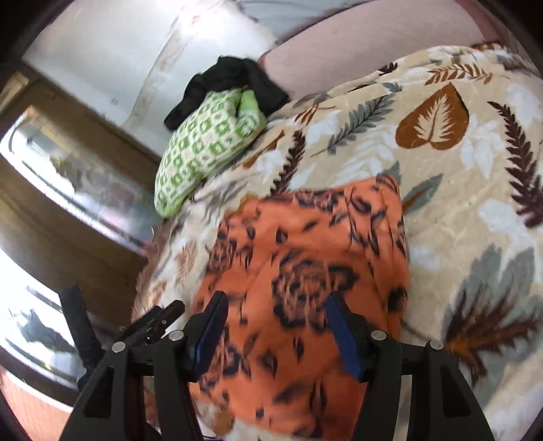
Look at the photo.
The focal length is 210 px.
Less than 12 inches from the camera: is that where the cloth seen at column 305, row 271 is?

yes

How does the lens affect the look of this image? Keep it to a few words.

Strong wide-angle distortion near the edges.

What's the camera's distance to the spot at column 303, row 288 in inches?

around 6.5 inches

Given the spot at column 324, row 101 and the spot at column 329, row 280, return the one farther from the camera.

the spot at column 324, row 101

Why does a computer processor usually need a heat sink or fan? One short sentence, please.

It gives off heat as it works, and cooling keeps it from slowing down or being damaged.

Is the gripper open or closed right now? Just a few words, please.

It looks open.

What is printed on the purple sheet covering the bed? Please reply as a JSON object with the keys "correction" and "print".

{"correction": "The sheet is cream or beige, not purple", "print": "leaves and fern-like fronds"}

